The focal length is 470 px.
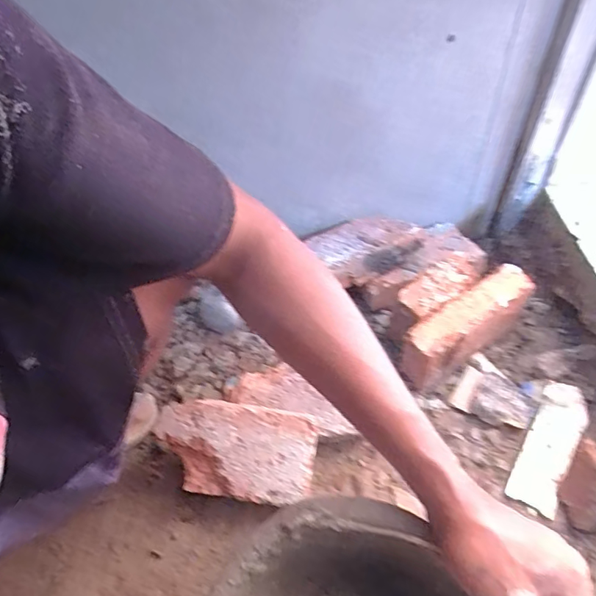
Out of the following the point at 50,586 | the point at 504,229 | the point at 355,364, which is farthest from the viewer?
the point at 504,229

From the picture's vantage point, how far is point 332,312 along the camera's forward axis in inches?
13.64

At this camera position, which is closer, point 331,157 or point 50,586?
point 50,586

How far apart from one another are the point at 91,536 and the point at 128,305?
37.2 cm

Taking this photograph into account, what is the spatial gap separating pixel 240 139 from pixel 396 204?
0.281m

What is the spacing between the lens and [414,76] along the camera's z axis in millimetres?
613

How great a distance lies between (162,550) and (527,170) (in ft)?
2.313

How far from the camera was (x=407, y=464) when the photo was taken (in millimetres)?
339

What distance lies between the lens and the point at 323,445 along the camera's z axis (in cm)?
62.9

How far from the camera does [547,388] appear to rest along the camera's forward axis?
633 millimetres

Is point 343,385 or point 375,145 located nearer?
point 343,385

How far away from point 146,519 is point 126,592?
2.92 inches

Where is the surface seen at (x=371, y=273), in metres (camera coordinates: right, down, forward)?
(0.113, -0.037, 0.723)

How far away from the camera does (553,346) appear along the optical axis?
2.223ft

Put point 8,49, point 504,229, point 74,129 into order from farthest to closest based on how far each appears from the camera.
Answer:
point 504,229 → point 74,129 → point 8,49

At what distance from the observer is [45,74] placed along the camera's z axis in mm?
206

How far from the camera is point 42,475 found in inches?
14.88

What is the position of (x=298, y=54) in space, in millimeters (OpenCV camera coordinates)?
(0, -300, 575)

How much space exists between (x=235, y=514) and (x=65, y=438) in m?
0.263

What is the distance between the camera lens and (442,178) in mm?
754

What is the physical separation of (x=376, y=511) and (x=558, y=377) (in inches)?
16.01

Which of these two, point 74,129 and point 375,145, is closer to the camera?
point 74,129

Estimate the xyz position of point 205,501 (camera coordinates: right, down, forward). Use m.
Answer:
(-0.113, 0.249, 0.585)
